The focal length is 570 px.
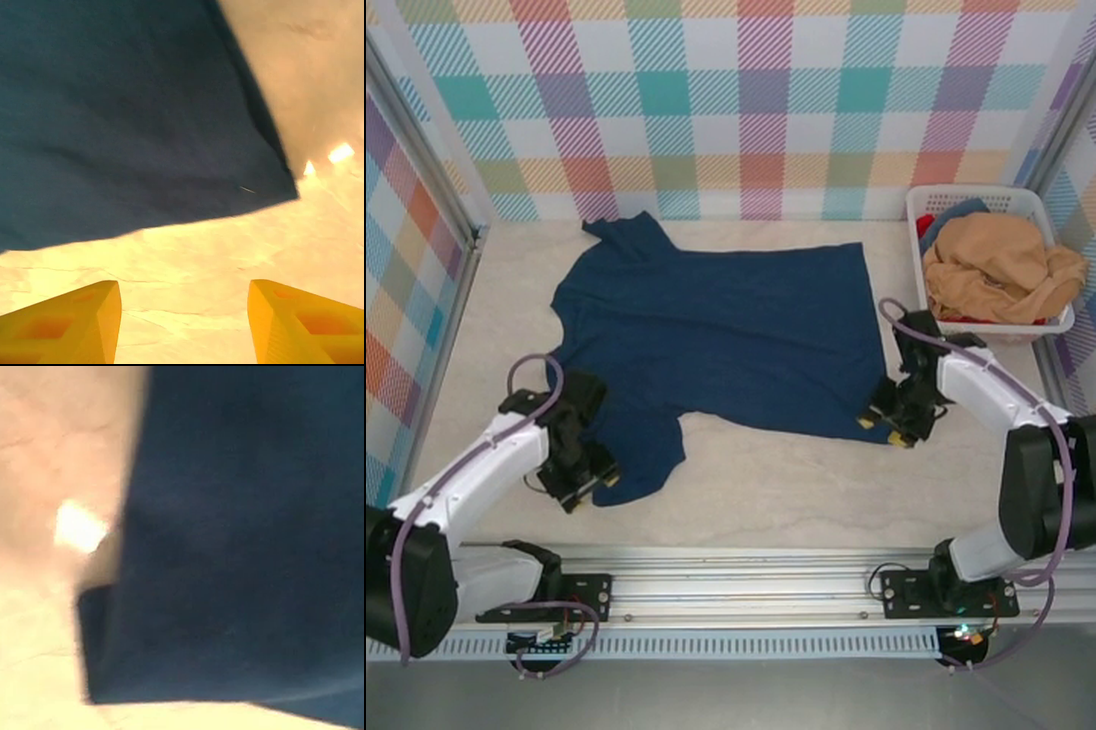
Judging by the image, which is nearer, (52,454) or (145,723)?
(52,454)

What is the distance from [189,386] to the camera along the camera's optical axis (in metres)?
0.10

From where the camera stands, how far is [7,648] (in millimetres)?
130

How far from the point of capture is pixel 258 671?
0.442ft

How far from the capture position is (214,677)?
135 millimetres

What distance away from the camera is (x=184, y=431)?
110 mm

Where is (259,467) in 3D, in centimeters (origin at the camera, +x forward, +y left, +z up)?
(11.4, -1.5, 1.6)

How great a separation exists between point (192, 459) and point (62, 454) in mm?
25

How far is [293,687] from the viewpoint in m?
0.14

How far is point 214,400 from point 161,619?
0.163 feet

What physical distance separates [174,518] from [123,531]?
0.43 inches

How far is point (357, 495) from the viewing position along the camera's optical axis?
0.12 metres

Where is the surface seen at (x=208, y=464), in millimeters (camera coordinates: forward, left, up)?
(113, -5, 16)

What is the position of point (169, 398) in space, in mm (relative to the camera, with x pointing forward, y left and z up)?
(106, 2, 28)

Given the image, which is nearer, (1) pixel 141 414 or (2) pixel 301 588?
(1) pixel 141 414

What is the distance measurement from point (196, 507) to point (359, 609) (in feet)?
0.14

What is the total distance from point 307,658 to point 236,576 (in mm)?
27

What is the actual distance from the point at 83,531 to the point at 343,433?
0.06m

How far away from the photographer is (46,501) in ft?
0.37

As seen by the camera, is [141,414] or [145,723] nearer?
[141,414]

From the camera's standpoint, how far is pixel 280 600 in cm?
12.8
